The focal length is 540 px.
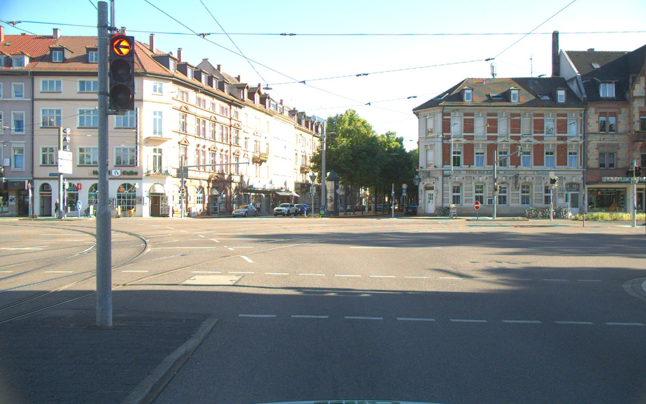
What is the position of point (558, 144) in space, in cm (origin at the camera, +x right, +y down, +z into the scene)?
(2459, -550, 5818)

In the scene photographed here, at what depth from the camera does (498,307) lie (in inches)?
310

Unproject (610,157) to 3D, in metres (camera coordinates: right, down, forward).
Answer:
(30.59, -4.31, 58.81)

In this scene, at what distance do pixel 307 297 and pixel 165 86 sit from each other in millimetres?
54527

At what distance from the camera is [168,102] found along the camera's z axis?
58.6 meters

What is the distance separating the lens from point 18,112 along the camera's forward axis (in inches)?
2241

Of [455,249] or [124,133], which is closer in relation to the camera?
[455,249]

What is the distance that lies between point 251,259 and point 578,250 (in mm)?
10140

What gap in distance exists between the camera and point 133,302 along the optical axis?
24.6ft

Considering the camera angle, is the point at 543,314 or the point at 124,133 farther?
the point at 124,133

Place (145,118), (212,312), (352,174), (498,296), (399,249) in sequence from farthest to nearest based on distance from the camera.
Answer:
(352,174)
(145,118)
(399,249)
(498,296)
(212,312)

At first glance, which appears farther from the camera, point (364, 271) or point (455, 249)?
point (455, 249)

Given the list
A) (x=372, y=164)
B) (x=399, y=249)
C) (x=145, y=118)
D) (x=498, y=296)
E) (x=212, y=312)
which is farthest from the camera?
(x=372, y=164)

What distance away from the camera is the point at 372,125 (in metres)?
71.5

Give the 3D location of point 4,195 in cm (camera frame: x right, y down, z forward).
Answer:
(-4062, -35, 6814)

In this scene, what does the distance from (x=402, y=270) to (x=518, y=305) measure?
12.0 feet

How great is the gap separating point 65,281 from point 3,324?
10.8 ft

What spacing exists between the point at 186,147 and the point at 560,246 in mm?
50755

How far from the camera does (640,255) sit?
1550cm

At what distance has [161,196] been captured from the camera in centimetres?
5866

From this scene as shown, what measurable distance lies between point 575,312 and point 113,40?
686cm

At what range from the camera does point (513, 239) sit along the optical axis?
66.7ft

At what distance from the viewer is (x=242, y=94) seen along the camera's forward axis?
76.8 metres
